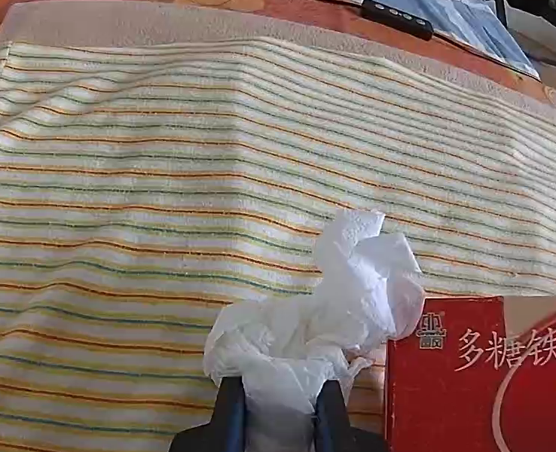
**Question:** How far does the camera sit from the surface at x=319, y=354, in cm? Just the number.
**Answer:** 11.2

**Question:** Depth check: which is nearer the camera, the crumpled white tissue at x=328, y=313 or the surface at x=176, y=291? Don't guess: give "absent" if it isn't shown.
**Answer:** crumpled white tissue at x=328, y=313

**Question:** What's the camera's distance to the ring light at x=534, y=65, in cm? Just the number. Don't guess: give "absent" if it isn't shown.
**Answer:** absent

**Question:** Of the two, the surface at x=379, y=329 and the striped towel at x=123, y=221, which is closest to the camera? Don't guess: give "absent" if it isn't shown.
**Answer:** surface at x=379, y=329

